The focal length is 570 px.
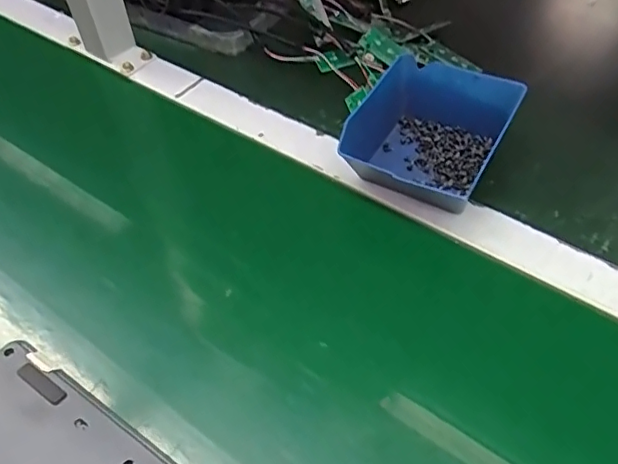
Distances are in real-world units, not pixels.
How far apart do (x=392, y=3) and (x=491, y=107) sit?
9.87 inches

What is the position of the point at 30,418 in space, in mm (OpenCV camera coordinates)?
(-152, 102, 312)

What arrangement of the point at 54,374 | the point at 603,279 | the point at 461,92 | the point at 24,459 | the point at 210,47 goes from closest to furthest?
1. the point at 24,459
2. the point at 54,374
3. the point at 603,279
4. the point at 461,92
5. the point at 210,47

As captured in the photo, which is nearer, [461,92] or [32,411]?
[32,411]

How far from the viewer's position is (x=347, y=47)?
56.1 cm

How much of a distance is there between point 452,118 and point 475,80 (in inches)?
1.49

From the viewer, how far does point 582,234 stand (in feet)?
1.35

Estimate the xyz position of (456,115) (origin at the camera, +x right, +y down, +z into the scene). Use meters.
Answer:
(0.122, -0.096, 0.472)

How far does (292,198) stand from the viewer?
49.4 centimetres

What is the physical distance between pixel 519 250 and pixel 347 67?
10.34 inches

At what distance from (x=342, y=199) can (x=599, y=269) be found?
196mm

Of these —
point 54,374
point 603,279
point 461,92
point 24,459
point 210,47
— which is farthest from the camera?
point 210,47

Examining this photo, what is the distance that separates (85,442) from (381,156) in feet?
0.99

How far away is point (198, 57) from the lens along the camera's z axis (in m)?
0.59

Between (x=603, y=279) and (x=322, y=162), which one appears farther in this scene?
(x=322, y=162)

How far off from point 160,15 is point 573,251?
468 millimetres

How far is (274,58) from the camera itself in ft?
1.83

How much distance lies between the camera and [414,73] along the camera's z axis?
483 millimetres

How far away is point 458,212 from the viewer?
428 mm

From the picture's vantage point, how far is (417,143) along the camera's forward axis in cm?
47.4

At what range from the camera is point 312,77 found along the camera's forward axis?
563 mm

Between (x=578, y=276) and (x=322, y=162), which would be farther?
(x=322, y=162)

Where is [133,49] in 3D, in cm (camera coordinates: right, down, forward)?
(-18.0, -18.8, 58.7)
